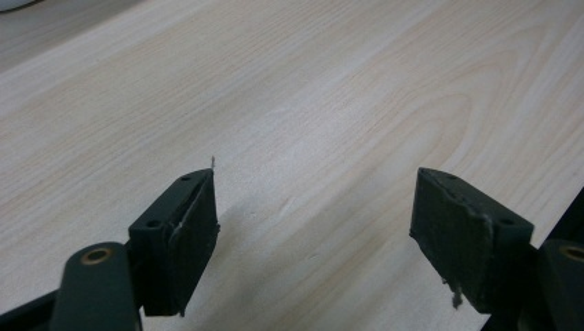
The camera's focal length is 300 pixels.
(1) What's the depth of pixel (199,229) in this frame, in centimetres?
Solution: 8.0cm.
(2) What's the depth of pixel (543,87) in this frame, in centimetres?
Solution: 15.4cm.
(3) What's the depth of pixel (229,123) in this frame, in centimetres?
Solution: 13.2cm.
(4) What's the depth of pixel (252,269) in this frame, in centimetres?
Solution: 10.9cm.
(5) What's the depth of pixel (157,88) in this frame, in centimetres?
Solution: 13.6cm.
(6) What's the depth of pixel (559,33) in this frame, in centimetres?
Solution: 17.0cm.
